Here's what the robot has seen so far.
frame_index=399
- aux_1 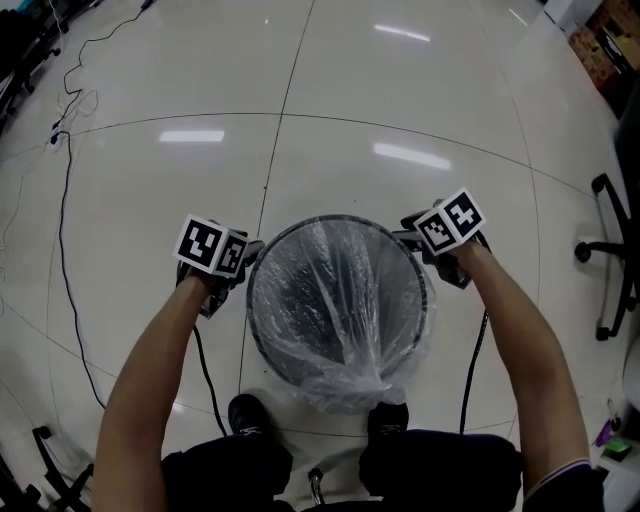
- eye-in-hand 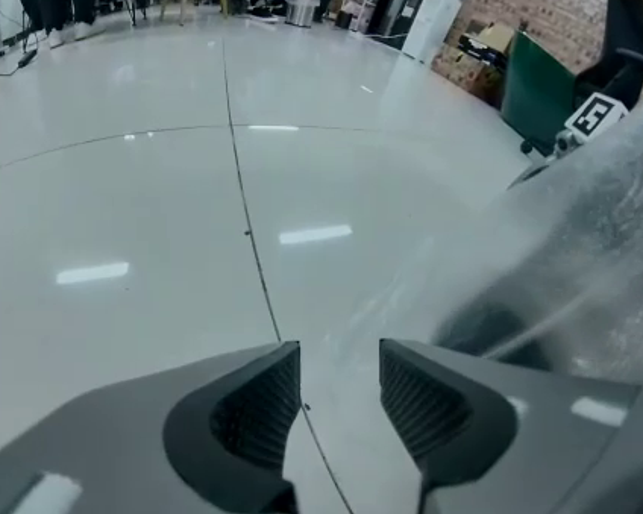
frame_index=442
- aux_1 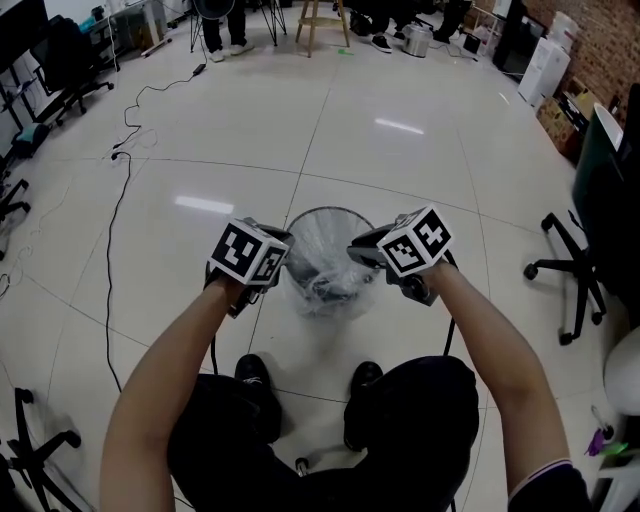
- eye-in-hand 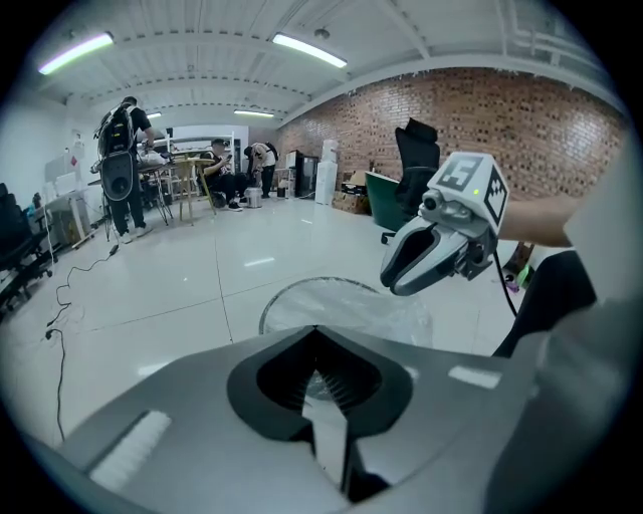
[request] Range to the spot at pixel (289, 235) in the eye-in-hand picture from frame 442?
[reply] about 50.8 inches
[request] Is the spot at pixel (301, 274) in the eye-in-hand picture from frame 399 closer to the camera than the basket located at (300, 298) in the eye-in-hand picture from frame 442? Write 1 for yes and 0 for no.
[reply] 1
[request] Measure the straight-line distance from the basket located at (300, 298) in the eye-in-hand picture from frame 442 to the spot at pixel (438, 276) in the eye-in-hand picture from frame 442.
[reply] about 9.2 inches
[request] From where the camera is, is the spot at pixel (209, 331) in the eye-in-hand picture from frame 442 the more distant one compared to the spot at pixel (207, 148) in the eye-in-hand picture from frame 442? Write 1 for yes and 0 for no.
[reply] 0
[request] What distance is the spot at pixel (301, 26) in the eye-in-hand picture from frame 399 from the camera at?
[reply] about 56.3 inches
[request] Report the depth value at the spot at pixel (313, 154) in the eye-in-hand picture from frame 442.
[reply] about 138.1 inches
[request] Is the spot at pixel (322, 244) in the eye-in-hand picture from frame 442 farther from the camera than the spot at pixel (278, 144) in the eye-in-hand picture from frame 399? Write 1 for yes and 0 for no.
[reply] 1
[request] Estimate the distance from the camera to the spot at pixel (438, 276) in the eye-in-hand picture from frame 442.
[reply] about 5.8 inches
